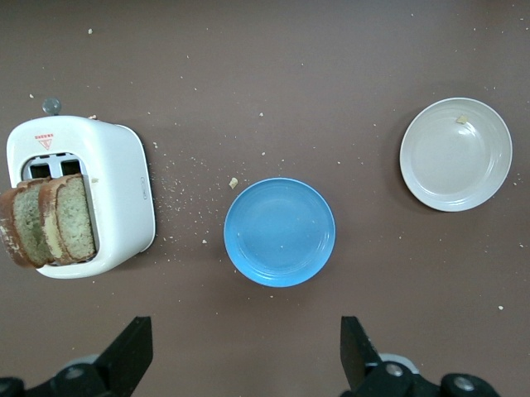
- To approach the toaster from its side facing toward the gripper, should you come in from the right or left, in the camera's view?
= right
- On a round trip from its current spot to the toaster and back, does the gripper's return leg head left in the camera view?
= no
